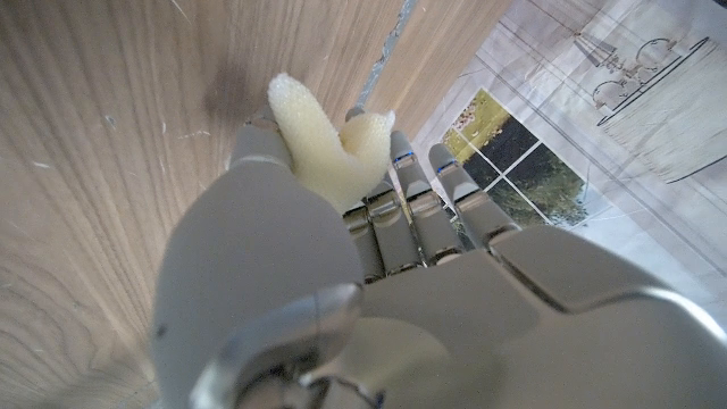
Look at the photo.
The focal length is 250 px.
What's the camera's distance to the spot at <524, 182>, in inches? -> about 17.3 in
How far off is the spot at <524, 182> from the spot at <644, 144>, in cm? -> about 14.3 cm
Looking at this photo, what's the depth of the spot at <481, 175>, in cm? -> about 48.0 cm
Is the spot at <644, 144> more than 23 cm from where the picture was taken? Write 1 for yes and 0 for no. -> 1
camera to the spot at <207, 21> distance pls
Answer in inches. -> about 4.9 in
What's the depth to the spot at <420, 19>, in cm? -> about 25.0 cm
